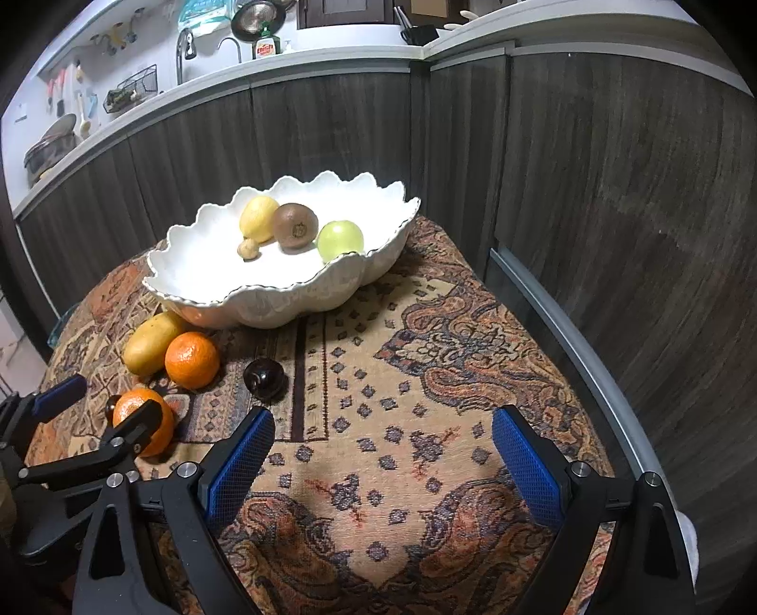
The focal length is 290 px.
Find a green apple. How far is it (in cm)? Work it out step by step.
Location: (337, 238)
Endpoints: (316, 246), (361, 232)
Span in pixels = sqrt((361 - 316)**2 + (246 - 232)**2) = 47 px
True span ~ 4.5 cm
Distance = focal length * true span / span in pixels = 290 * 4.5 / 47 = 27.8 cm
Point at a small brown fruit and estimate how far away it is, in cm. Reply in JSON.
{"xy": [293, 223], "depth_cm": 28.8}
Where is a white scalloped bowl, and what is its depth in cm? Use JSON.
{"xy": [201, 278], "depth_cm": 27.3}
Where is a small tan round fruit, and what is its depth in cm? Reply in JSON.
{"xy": [248, 248], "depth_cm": 29.7}
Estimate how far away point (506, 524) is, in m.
0.115
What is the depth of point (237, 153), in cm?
59.1
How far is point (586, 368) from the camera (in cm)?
26.9
